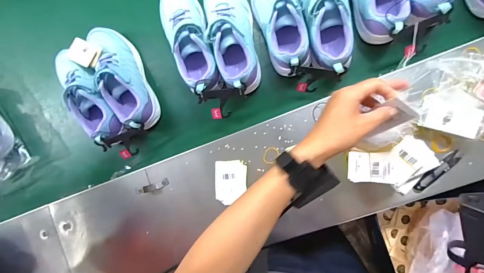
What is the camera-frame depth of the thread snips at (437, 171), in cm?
47.8
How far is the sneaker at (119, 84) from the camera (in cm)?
56.0
